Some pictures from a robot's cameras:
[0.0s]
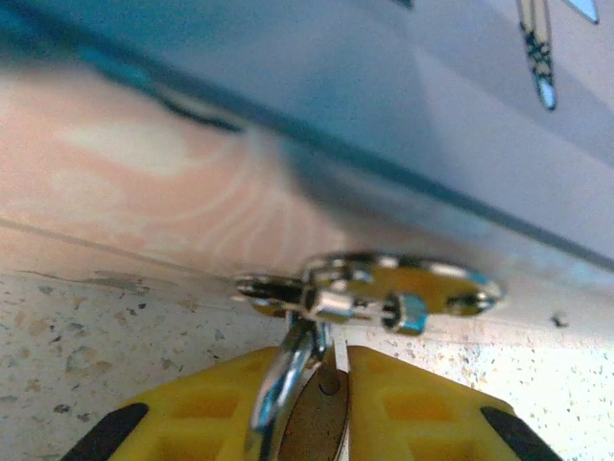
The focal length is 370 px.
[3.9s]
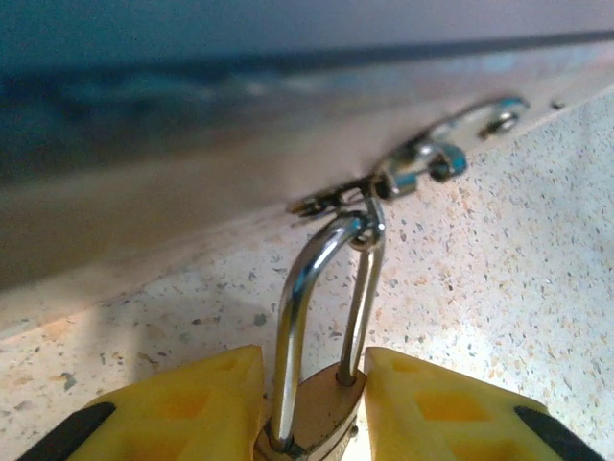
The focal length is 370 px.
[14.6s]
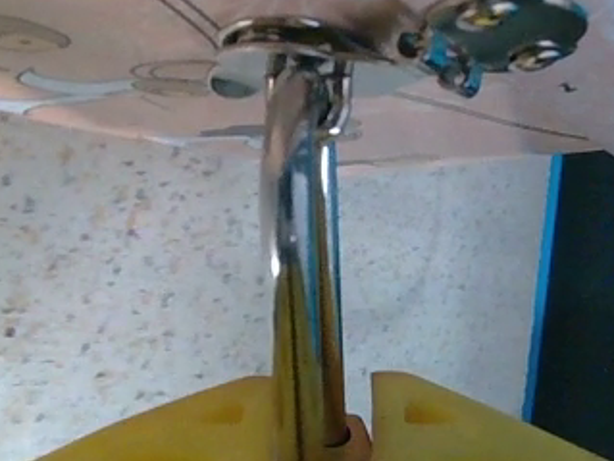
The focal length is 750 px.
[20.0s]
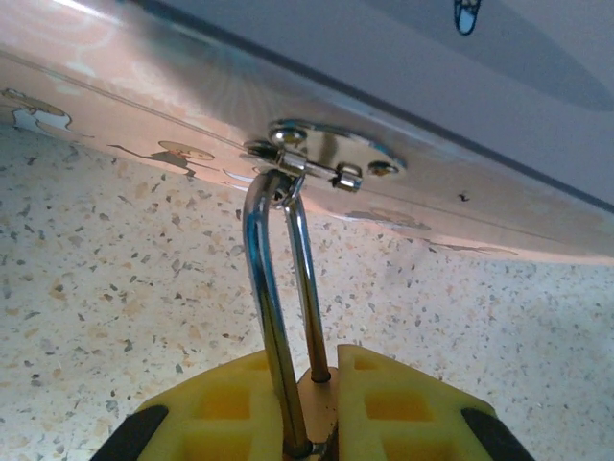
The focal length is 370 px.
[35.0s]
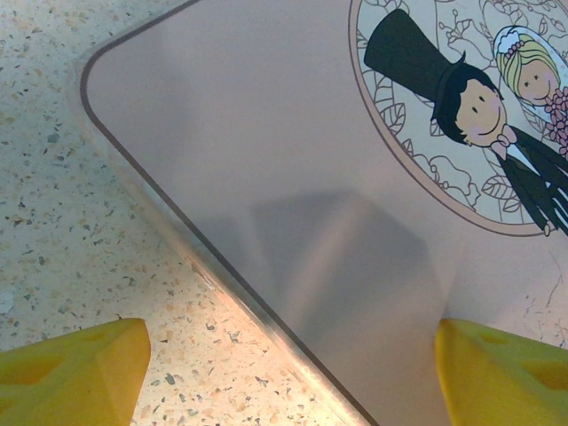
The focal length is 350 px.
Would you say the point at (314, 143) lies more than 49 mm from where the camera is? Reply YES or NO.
YES.
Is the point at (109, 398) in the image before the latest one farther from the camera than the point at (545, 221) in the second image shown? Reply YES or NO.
NO.
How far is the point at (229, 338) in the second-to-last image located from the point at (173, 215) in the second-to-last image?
44 mm.
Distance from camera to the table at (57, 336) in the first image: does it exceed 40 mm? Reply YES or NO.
YES.
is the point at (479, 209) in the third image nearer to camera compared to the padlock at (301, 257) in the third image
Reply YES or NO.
NO.
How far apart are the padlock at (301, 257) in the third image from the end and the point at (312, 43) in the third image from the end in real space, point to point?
18 mm.
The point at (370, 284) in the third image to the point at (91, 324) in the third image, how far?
150 mm.
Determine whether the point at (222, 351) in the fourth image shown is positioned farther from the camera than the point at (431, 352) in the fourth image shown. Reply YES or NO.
NO.
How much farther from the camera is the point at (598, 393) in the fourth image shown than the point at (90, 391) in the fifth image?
128 mm.
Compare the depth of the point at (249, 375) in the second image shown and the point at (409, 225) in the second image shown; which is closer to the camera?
The point at (249, 375) in the second image shown.
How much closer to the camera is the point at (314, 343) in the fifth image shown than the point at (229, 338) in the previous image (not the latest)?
34 mm.
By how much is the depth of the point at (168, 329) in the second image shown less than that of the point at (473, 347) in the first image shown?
58 mm.
